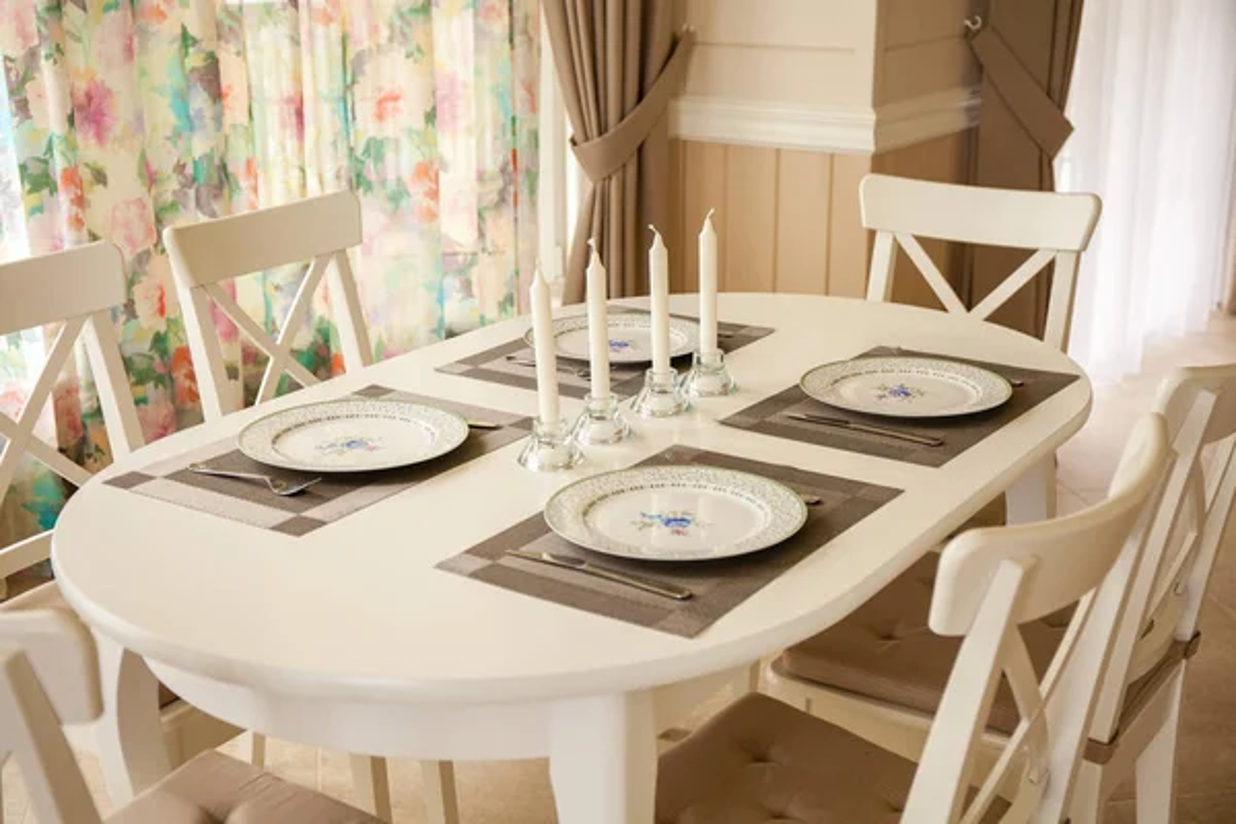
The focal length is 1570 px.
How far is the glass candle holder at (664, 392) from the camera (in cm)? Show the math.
Opposite edges: (631, 404), (690, 404)
True size ≈ 7.6 cm
Apparent size = 690 − 631 = 59 px
Distance = focal length × true size / apparent size = 1570 × 7.6 / 59 = 202.2 cm
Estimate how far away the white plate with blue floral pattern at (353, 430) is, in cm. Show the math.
Opposite edges: (237, 439), (470, 430)
True size ≈ 28.7 cm
Apparent size = √((470 − 237)² + (439 − 430)²) = 233 px
Distance = focal length × true size / apparent size = 1570 × 28.7 / 233 = 193.4 cm
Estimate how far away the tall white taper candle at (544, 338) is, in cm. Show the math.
Opposite edges: (537, 267), (550, 428)
True size ≈ 18.3 cm
Apparent size = √((550 − 537)² + (428 − 267)²) = 162 px
Distance = focal length × true size / apparent size = 1570 × 18.3 / 162 = 177.4 cm
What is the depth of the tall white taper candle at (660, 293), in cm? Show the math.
Opposite edges: (657, 230), (662, 377)
True size ≈ 18.6 cm
Apparent size = √((662 − 657)² + (377 − 230)²) = 147 px
Distance = focal length × true size / apparent size = 1570 × 18.6 / 147 = 198.7 cm
